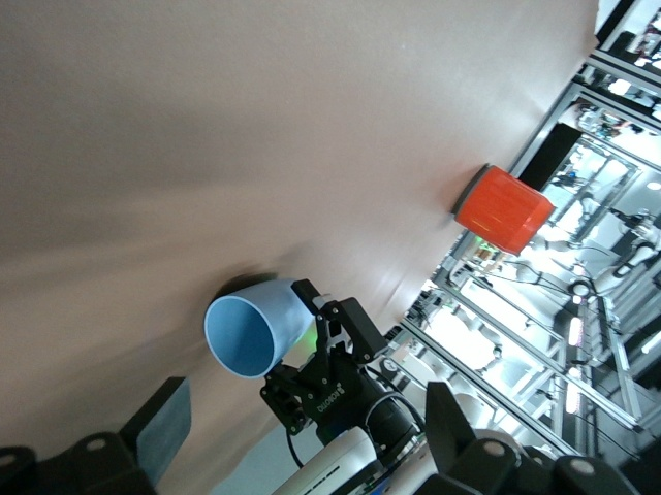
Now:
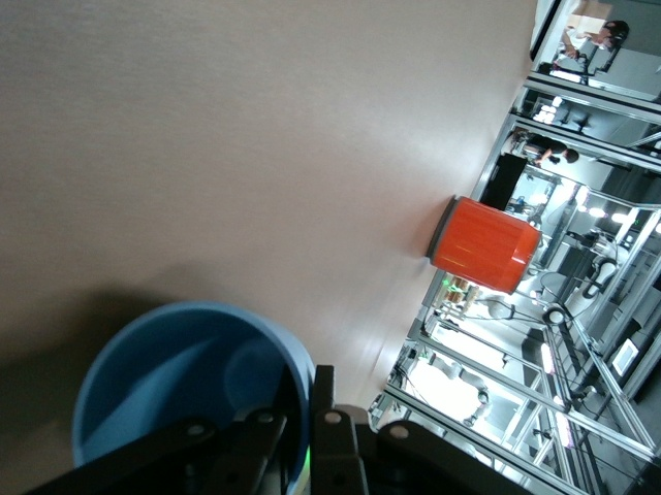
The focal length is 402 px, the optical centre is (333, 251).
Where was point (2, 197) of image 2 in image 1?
[242, 174]
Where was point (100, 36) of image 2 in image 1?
[278, 121]
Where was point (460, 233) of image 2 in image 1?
[483, 197]
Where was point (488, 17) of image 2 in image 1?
[518, 31]
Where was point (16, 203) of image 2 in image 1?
[245, 176]
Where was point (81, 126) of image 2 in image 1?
[266, 150]
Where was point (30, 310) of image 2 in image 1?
[237, 212]
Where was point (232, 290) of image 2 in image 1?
[302, 215]
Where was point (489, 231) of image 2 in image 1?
[508, 199]
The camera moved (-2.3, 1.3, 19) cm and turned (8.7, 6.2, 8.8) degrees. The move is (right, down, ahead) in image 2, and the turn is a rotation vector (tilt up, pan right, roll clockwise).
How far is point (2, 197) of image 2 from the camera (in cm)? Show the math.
Same point in image 1: (242, 174)
Lens distortion: small
Without the rotation = (242, 174) rotated by (-8.7, -6.2, -8.8) degrees = (190, 253)
Disparity in x = 190 − 2 = 188 px
Pixels from centre = 190 − 333 = -143 px
Depth = (focal length × move right − pixels from centre × move ahead) ÷ disparity = (402 × (-2.3) − (-143) × 19) ÷ 188 = (-924.6 − (-2717)) ÷ 188 = 1792.4 ÷ 188 = 9.5 cm
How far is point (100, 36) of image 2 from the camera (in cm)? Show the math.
Same point in image 1: (278, 121)
Lens distortion: small
Without the rotation = (278, 121) rotated by (-8.7, -6.2, -8.8) degrees = (221, 196)
Disparity in y = 196 − 36 = 160 px
Pixels from centre = 196 − 251 = -55 px
Depth = (focal length × move down − pixels from centre × move ahead) ÷ disparity = (402 × 1.3 − (-55) × 19) ÷ 160 = (522.6 − (-1045)) ÷ 160 = 1567.6 ÷ 160 = 9.8 cm
